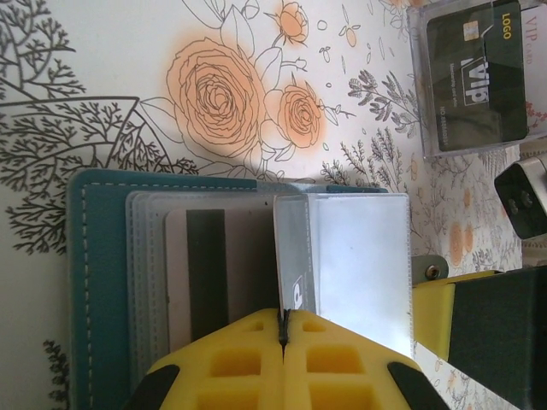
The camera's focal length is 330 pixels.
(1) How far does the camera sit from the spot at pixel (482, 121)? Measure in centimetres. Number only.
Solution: 22.5
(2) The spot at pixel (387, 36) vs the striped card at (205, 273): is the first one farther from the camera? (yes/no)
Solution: Yes.
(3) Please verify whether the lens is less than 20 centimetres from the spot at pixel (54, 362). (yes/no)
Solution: Yes.
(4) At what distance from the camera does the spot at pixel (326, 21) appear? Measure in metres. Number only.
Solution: 0.157
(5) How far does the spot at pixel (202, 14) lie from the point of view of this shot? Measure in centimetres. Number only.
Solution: 10.7
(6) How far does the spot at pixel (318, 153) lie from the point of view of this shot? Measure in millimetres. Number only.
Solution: 149
